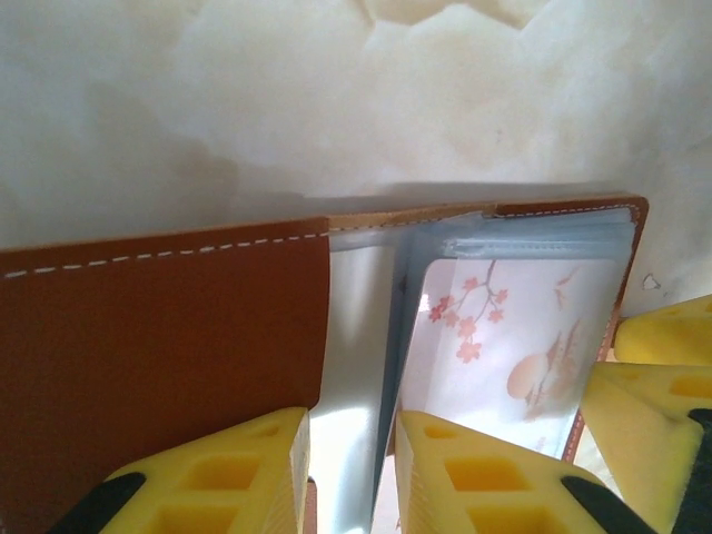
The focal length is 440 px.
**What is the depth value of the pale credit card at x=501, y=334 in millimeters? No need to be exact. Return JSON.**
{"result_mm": 98}

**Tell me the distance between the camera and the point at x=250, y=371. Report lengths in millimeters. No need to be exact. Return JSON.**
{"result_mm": 82}

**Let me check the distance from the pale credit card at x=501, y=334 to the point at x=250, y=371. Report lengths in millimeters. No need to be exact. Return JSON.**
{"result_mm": 55}

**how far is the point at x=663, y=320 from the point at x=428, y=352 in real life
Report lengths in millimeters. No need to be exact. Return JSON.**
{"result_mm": 90}

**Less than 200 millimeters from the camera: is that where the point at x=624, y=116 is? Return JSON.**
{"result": true}

